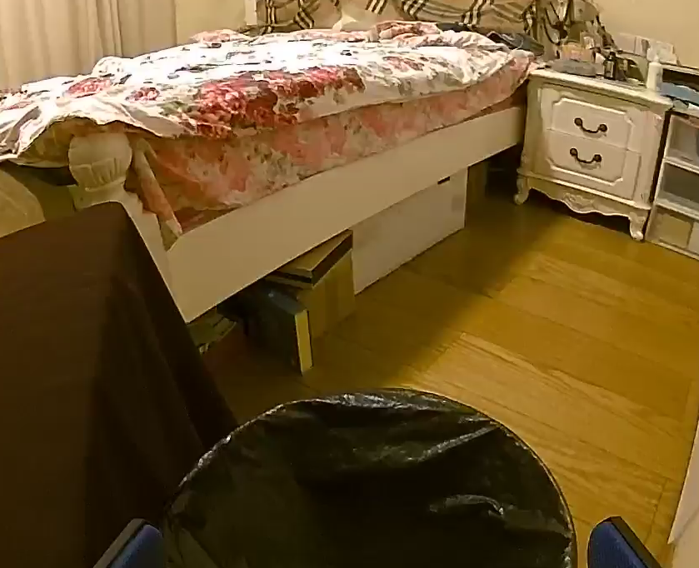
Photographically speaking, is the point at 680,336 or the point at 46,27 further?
the point at 46,27

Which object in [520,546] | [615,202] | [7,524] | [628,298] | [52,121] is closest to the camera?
[7,524]

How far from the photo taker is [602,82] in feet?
5.308

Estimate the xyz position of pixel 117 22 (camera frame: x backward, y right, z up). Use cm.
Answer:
(-269.1, -143.2, 169.6)

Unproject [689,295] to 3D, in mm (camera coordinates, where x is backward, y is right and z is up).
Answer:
(-1400, 1086, 11)

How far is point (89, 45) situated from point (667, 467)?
3.359 meters

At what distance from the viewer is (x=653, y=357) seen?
1.138m

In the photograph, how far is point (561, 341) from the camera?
1.209 metres

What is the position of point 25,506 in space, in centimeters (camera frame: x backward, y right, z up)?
(-16.7, -13.7, -8.4)

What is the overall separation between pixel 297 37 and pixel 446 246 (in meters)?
1.154

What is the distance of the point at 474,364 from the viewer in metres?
1.146

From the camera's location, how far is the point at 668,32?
164.0 cm

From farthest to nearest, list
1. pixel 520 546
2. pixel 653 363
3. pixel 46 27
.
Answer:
pixel 46 27
pixel 653 363
pixel 520 546

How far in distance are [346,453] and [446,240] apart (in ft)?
4.504

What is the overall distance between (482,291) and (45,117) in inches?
45.84

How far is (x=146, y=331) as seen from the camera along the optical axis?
0.380 meters

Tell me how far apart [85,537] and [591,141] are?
75.62 inches

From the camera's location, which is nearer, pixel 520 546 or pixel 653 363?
pixel 520 546

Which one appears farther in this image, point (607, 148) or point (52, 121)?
point (607, 148)

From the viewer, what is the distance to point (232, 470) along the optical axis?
1.170 feet

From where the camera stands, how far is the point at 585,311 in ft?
4.340

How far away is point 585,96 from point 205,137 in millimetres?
1422

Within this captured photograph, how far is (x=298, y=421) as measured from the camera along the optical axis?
1.271 ft
